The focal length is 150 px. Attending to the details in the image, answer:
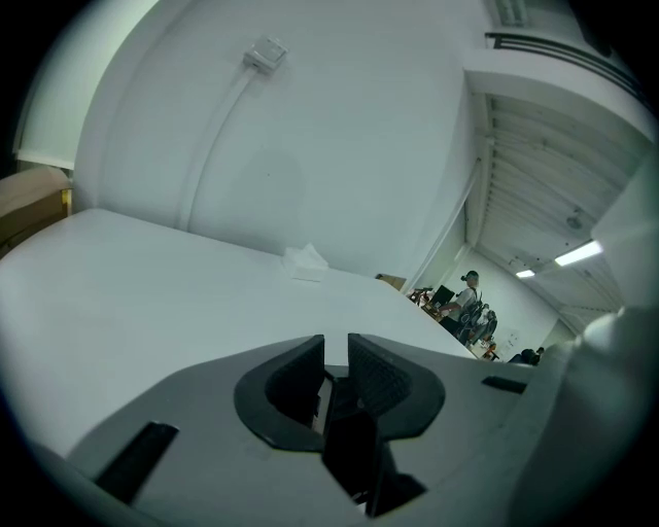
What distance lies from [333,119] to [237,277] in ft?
1.74

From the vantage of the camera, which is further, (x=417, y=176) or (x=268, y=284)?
(x=417, y=176)

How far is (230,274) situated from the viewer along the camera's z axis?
0.28 m

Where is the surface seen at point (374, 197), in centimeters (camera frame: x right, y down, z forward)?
(19.2, -29.9, 67.0)

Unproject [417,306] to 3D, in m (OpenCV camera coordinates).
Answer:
(0.411, 0.215, 0.681)

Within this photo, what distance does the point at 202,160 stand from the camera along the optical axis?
10.72 inches

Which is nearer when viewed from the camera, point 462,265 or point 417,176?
point 417,176

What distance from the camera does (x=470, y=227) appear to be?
9.551 feet

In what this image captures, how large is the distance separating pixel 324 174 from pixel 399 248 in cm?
80.6

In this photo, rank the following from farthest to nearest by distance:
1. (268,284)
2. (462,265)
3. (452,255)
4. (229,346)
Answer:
(462,265)
(452,255)
(268,284)
(229,346)

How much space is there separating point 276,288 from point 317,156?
1.369ft

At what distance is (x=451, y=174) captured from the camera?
39.61 inches

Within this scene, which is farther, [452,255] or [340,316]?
[452,255]

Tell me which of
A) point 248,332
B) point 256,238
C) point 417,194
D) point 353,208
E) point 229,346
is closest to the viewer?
point 229,346

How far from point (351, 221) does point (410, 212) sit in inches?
19.72

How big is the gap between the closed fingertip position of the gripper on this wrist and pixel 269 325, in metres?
0.17

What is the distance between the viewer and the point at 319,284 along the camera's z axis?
42.8 centimetres

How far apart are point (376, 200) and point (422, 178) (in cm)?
42.8

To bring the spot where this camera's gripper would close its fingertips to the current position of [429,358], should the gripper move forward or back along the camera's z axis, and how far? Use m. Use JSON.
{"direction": "back", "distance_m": 0.051}

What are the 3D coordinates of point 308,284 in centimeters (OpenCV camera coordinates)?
(-6.3, 5.9, 39.7)

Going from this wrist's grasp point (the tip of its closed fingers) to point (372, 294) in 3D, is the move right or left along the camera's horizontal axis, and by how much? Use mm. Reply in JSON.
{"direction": "right", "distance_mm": 136}

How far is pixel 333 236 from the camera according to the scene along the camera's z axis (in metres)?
0.66

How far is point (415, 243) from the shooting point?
3.983 ft

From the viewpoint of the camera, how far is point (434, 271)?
9.694ft

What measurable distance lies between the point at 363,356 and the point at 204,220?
1.613 feet

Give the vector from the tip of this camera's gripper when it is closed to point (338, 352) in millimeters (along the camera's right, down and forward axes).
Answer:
(2, 102, 133)

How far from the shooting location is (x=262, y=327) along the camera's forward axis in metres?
0.22
